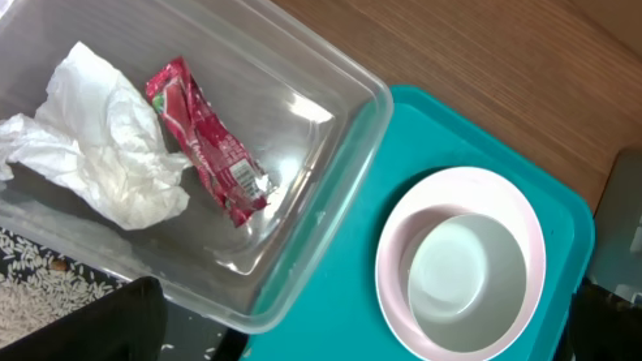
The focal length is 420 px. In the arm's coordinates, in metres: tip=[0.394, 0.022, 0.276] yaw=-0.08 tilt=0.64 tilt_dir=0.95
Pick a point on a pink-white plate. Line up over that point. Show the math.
Pink-white plate: pixel (462, 190)
Going straight down, the gripper lands at: (249, 216)
Offset right in the picture ≈ 0.200 m
Offset up in the picture ≈ 0.023 m
Picture right, in the arm's axes = (cos(yaw), sin(yaw)) = (cos(-0.08), sin(-0.08)) = (0.997, -0.080)
Picture up, in the arm's axes = (-sin(yaw), cos(yaw)) = (0.080, 0.997)
Move = offset right × picture right + offset up × picture up = 0.200 × (0.997, -0.080) + 0.023 × (0.080, 0.997) = (0.201, 0.007) m
Goal = tip + move = (0.394, 0.022) + (0.201, 0.007) = (0.595, 0.029) m
Distance to move = √(0.201² + 0.007²) = 0.201 m
Lined up before moving (within 0.02 m)? 0.201 ≥ 0.02, so no
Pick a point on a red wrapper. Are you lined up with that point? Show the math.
Red wrapper: pixel (231, 173)
Going straight down, the gripper lands at: (249, 216)
Offset right in the picture ≈ -0.018 m
Offset up in the picture ≈ 0.034 m
Picture right, in the arm's axes = (cos(yaw), sin(yaw)) = (cos(-0.08), sin(-0.08)) = (0.997, -0.080)
Picture up, in the arm's axes = (-sin(yaw), cos(yaw)) = (0.080, 0.997)
Move = offset right × picture right + offset up × picture up = -0.018 × (0.997, -0.080) + 0.034 × (0.080, 0.997) = (-0.015, 0.035) m
Goal = tip + move = (0.394, 0.022) + (-0.015, 0.035) = (0.379, 0.057) m
Distance to move = √((-0.015)² + 0.035²) = 0.038 m
Lined up (within 0.02 m)? 0.038 ≥ 0.02, so no
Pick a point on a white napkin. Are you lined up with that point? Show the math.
White napkin: pixel (89, 142)
Going straight down, the gripper lands at: (249, 216)
Offset right in the picture ≈ -0.112 m
Offset up in the picture ≈ 0.053 m
Picture right, in the arm's axes = (cos(yaw), sin(yaw)) = (cos(-0.08), sin(-0.08)) = (0.997, -0.080)
Picture up, in the arm's axes = (-sin(yaw), cos(yaw)) = (0.080, 0.997)
Move = offset right × picture right + offset up × picture up = -0.112 × (0.997, -0.080) + 0.053 × (0.080, 0.997) = (-0.107, 0.062) m
Goal = tip + move = (0.394, 0.022) + (-0.107, 0.062) = (0.287, 0.084) m
Distance to move = √((-0.107)² + 0.062²) = 0.124 m
Lined up (within 0.02 m)? 0.124 ≥ 0.02, so no
